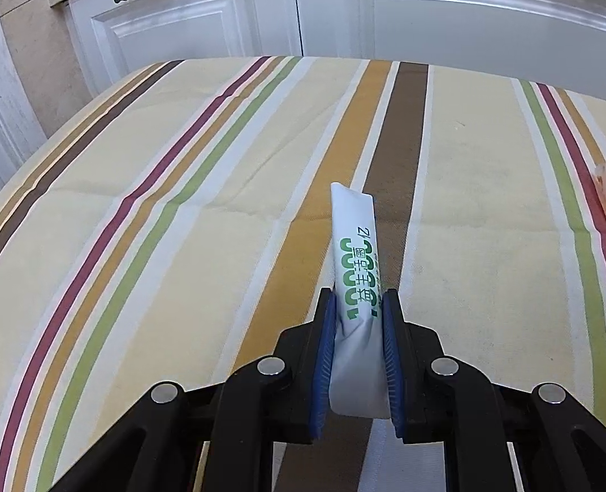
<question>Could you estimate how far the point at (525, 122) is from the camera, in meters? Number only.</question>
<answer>0.227</answer>
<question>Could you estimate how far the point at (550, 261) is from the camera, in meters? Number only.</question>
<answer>0.148</answer>
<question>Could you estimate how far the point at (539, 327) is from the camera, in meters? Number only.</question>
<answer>0.130</answer>
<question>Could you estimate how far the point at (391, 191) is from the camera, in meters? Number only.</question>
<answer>0.199</answer>
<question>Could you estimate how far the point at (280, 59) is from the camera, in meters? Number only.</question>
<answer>0.357</answer>
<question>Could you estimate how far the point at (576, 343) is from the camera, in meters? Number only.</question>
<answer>0.120</answer>
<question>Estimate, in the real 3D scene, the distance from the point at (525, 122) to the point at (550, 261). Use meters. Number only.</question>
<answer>0.144</answer>
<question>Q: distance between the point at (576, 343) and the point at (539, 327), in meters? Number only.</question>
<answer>0.021</answer>
